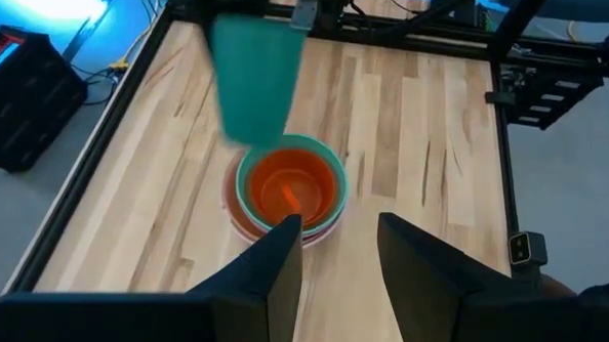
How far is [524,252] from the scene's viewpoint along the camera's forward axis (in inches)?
19.32

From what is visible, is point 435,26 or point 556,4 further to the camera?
point 556,4

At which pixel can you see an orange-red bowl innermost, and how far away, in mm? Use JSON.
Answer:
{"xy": [291, 185], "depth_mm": 513}

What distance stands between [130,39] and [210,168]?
1681 mm

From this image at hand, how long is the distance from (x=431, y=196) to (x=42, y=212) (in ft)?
5.19

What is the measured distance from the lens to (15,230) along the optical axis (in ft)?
4.48

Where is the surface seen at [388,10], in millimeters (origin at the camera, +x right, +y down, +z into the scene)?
(201, -387, 801)

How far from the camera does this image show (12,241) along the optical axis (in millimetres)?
1347

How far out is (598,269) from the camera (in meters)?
1.43

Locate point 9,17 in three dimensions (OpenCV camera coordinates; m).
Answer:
(-1.737, -0.902, 1.931)

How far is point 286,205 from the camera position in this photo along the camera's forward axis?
0.50 metres

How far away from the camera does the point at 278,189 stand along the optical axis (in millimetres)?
508

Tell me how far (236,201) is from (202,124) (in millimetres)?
250

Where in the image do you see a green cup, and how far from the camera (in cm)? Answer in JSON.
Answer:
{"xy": [253, 78], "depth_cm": 26.9}

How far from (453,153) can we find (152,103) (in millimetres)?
602

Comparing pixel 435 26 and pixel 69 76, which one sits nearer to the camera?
pixel 435 26

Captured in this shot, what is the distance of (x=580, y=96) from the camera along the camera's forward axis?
0.78 metres

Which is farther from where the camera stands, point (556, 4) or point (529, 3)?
point (556, 4)

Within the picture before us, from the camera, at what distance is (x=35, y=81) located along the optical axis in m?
1.36
